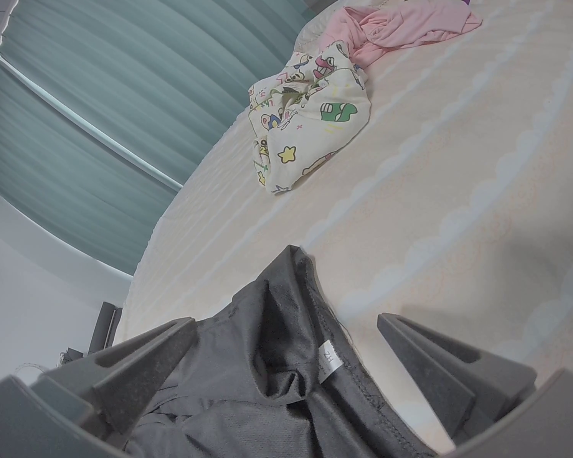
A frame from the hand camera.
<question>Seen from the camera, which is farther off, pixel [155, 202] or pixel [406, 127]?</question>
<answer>Pixel [155, 202].</answer>
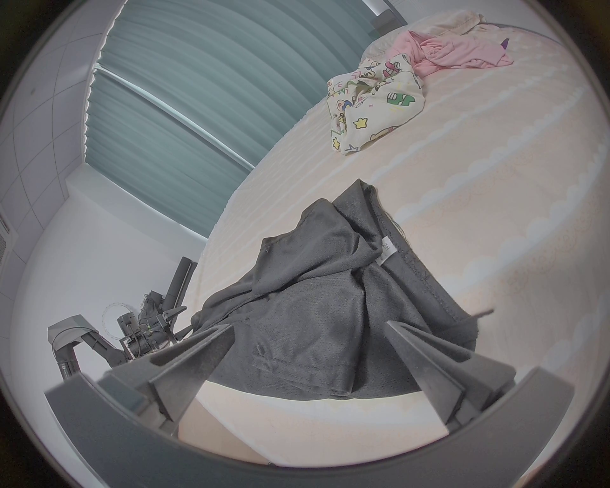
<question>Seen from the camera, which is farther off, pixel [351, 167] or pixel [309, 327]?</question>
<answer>Pixel [351, 167].</answer>
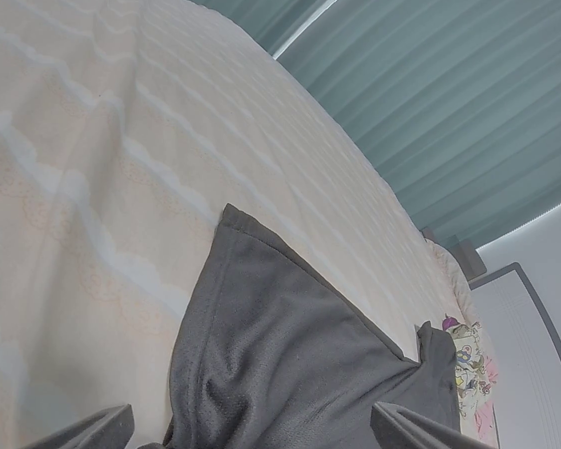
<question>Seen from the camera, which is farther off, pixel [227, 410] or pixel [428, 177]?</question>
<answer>Pixel [428, 177].</answer>
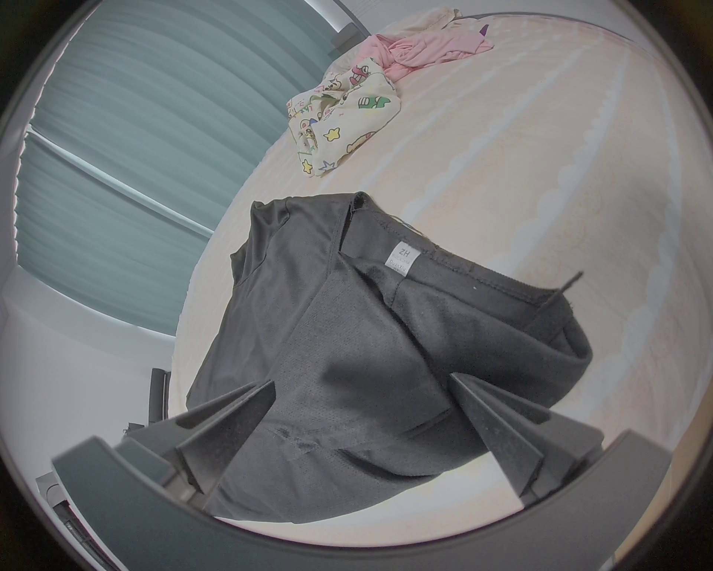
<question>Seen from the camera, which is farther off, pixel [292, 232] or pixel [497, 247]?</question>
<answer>Pixel [292, 232].</answer>
